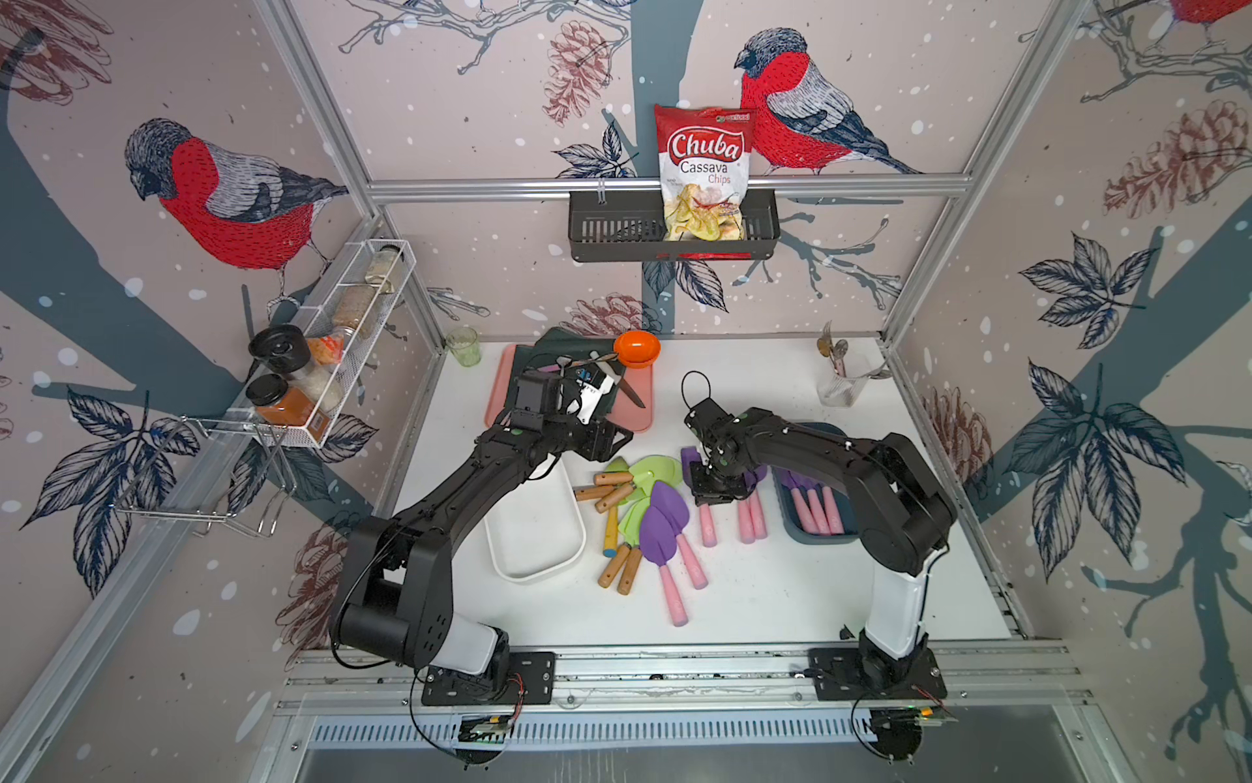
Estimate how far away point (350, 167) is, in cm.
89.0
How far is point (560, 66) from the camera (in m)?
0.81
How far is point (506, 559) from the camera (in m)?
0.87
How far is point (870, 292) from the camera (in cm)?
121.2
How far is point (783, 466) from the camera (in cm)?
64.6
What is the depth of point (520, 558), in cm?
86.6
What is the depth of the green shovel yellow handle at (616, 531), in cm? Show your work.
True size ≈ 9.5 cm
Edge pixels: (616, 506), (616, 556)
Size in the image = 556 - 506 = 50 px
Focal length ≈ 470 px
Distance = focal length * true size / size in the image = 470 * 9.5 / 50 = 89.3 cm
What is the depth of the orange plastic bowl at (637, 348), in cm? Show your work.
True size ≈ 11.9 cm
Edge pixels: (612, 348), (662, 348)
Size in the image = 662 - 612 = 50 px
Distance = focal length * true size / size in the image = 470 * 11.9 / 50 = 111.9 cm
